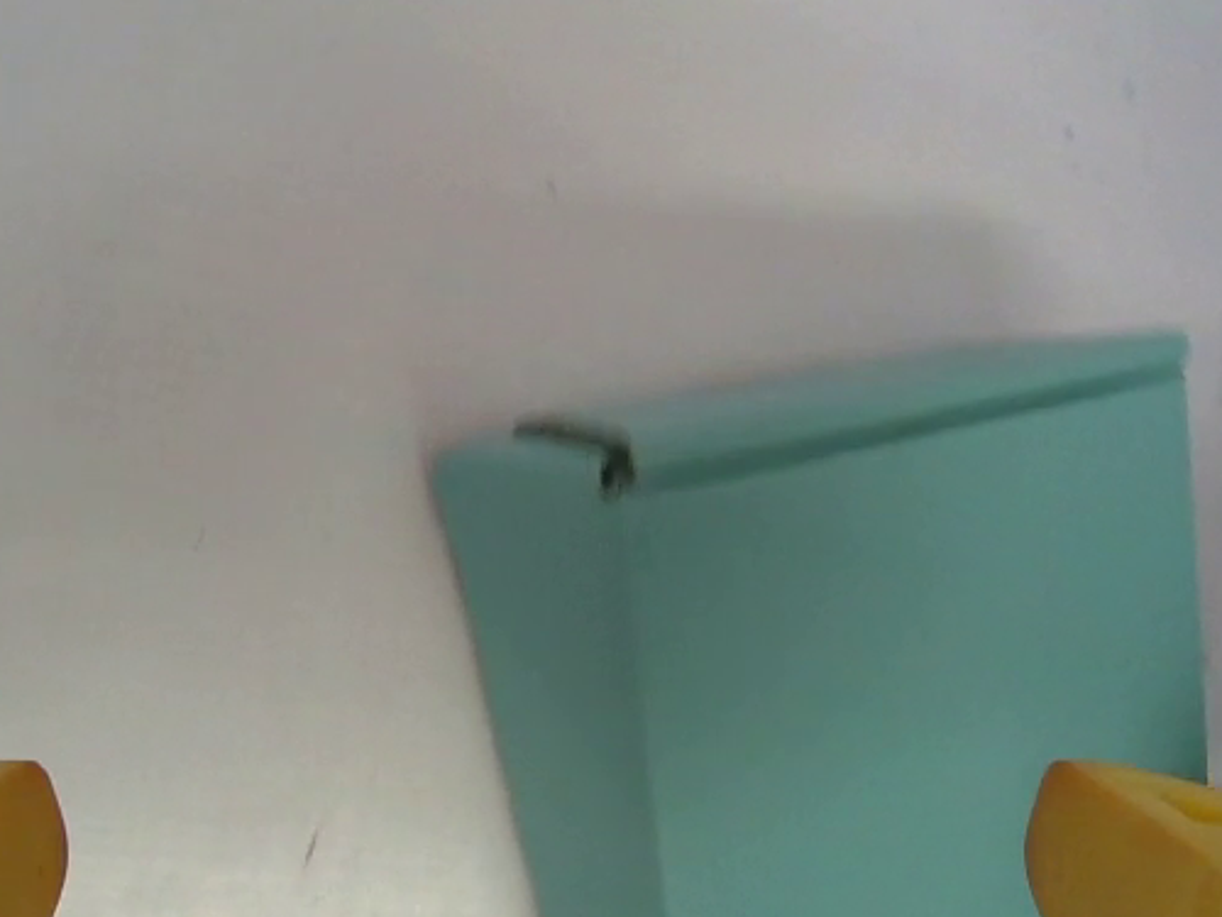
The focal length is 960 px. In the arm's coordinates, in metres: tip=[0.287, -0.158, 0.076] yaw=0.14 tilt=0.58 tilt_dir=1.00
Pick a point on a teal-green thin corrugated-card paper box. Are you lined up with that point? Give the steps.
Teal-green thin corrugated-card paper box: pixel (802, 624)
Going straight down, the gripper lands at: (407, 667)
Gap right in the picture ≈ 0.041 m
Gap up in the picture ≈ 0.011 m
Picture right, in the arm's axes = (cos(yaw), sin(yaw)) = (cos(0.14), sin(0.14)) = (0.990, 0.140)
Picture up, in the arm's axes = (-sin(yaw), cos(yaw)) = (-0.140, 0.990)
Move = gap right × picture right + gap up × picture up = 0.041 × (0.990, 0.140) + 0.011 × (-0.140, 0.990) = (0.039, 0.017) m
Goal = tip + move = (0.287, -0.158) + (0.039, 0.017) = (0.326, -0.141) m
Distance to move = √(0.039² + 0.017²) = 0.043 m
Lined up (within 0.02 m)? 0.043 ≥ 0.02, so no
